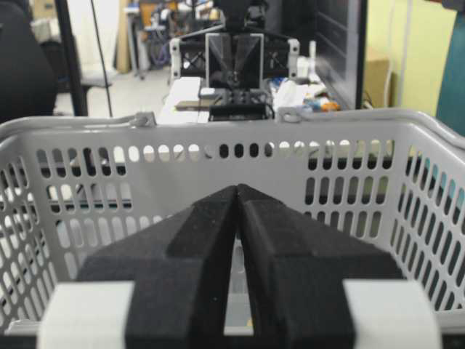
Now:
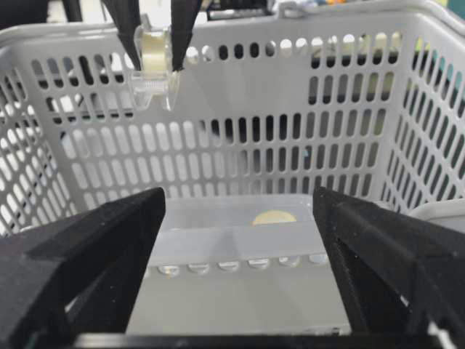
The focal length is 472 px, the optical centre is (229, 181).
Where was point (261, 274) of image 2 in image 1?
out of view
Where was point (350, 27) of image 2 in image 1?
[344, 133]
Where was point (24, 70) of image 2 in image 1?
[28, 159]
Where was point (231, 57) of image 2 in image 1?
[231, 155]
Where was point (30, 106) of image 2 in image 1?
[30, 193]
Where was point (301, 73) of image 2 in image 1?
[299, 173]
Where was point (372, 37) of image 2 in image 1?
[367, 143]
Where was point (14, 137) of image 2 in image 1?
[10, 221]
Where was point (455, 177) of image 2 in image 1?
[453, 284]
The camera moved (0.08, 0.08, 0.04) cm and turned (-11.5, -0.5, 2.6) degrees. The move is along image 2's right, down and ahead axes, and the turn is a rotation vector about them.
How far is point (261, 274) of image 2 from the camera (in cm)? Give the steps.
In image 1: out of view, so can't triangulate
Depth by eye ≈ 26.8 cm
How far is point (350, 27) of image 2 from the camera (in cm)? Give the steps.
In image 1: (344, 133)
Lens distortion: small
Without the rotation = (344, 133) rotated by (11.5, 0.5, -2.6) degrees = (349, 28)
Disparity in x = 349 - 350 = -1 px, too small to triangulate
Depth by eye ≈ 44.4 cm
